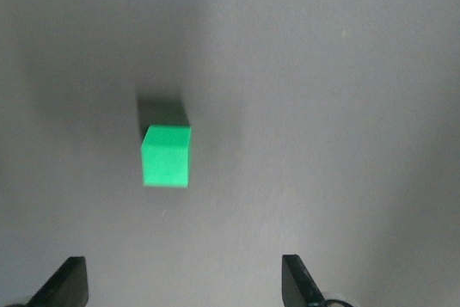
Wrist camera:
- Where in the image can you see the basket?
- Not in this picture.
